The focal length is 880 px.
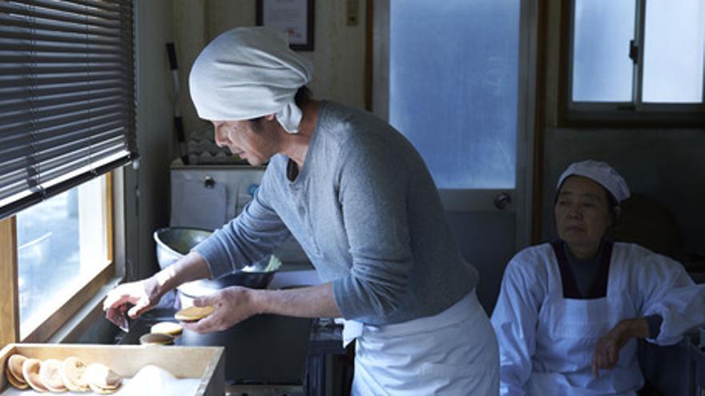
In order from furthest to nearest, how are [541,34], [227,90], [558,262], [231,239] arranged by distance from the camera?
[541,34], [558,262], [231,239], [227,90]

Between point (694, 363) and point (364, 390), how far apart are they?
0.93 meters

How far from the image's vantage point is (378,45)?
387 cm

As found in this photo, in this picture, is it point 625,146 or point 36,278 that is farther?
point 625,146

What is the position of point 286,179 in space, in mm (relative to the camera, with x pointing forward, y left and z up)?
(1802, 136, 38)

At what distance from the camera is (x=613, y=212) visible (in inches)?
104

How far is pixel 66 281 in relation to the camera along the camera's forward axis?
2373 mm

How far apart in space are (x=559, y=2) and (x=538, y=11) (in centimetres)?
10

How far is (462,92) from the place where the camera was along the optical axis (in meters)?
3.94

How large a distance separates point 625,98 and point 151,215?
2255mm

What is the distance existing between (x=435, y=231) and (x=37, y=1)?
0.96 m

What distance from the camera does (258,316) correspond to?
2387mm

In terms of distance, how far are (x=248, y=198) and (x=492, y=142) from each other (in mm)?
1293

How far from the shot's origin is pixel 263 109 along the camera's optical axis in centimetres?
158

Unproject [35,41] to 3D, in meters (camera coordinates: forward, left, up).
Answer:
(1.83, 0.66, 0.33)

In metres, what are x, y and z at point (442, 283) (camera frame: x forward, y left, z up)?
(1.78, -0.18, -0.17)

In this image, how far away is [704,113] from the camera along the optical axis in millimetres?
4035

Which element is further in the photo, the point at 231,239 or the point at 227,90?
the point at 231,239

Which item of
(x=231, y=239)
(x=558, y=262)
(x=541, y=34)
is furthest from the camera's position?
(x=541, y=34)

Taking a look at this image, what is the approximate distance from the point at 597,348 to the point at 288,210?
3.45 feet

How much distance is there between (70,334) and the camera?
2105 millimetres

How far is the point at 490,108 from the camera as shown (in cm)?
395
